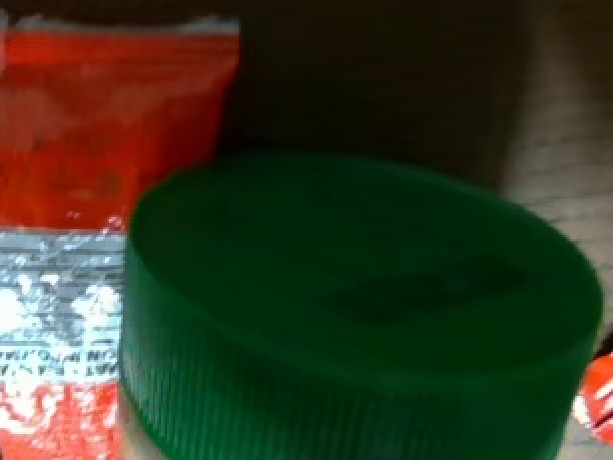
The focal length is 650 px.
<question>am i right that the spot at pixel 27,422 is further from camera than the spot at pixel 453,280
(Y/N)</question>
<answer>Y</answer>
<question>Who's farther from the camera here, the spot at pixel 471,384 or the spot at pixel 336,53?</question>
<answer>spot at pixel 336,53</answer>
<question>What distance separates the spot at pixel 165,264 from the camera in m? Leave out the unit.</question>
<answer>0.078</answer>
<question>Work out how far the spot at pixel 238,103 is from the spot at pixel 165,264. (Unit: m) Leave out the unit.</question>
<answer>0.052</answer>
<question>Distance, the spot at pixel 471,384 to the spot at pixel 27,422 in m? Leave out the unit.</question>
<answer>0.086</answer>
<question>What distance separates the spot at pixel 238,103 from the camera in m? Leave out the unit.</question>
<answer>0.122</answer>
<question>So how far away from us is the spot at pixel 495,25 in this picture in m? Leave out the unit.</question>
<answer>0.111</answer>
